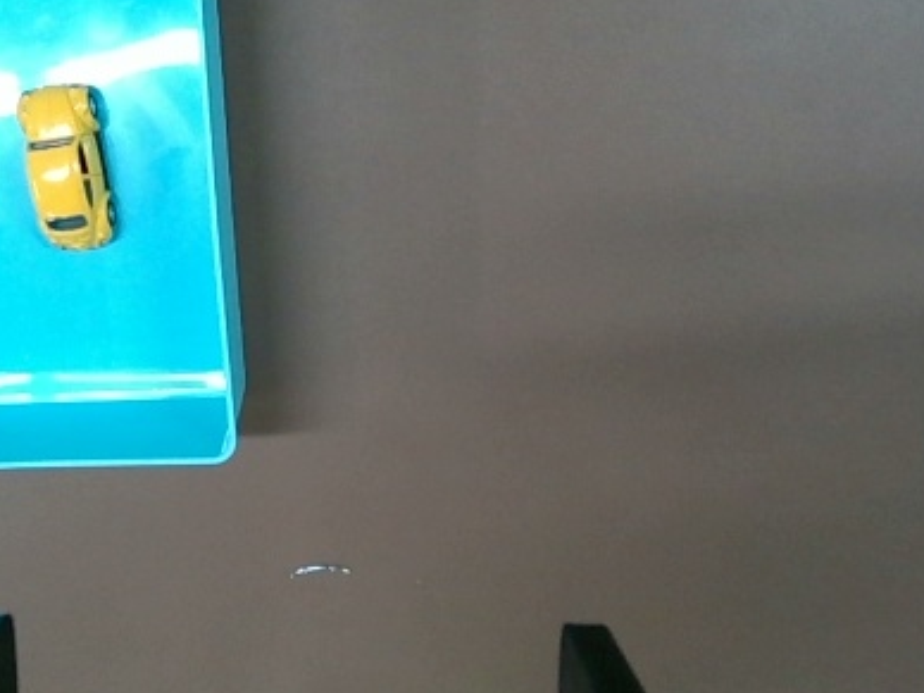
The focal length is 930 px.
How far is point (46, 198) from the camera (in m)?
0.575
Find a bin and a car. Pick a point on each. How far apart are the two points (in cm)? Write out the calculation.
Bin: pixel (222, 222), depth ≈ 53.2 cm
Car: pixel (70, 167), depth ≈ 57.1 cm
Offset across the image ≈ 10.7 cm
Depth offset = 57.1 − 53.2 = 3.9 cm
Total distance = √(offset across the image² + depth offset²) = √(10.7² + 3.9²) = 11.4 cm
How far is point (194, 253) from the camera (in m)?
0.617
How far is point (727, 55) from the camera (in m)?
0.574
